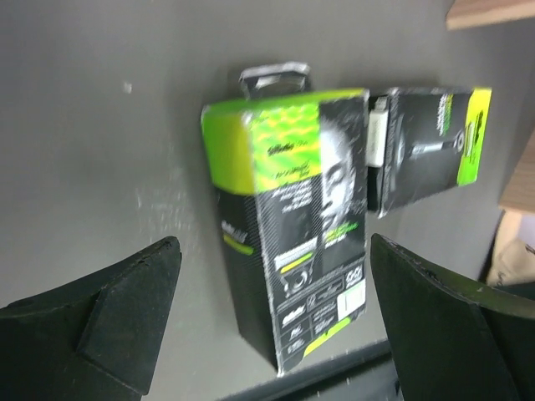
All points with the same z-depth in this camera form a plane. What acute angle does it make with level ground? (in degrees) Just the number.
40

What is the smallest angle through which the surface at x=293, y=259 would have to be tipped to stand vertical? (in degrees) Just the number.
89

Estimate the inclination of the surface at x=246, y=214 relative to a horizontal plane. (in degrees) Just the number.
81

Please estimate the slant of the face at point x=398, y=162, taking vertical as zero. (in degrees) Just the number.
87

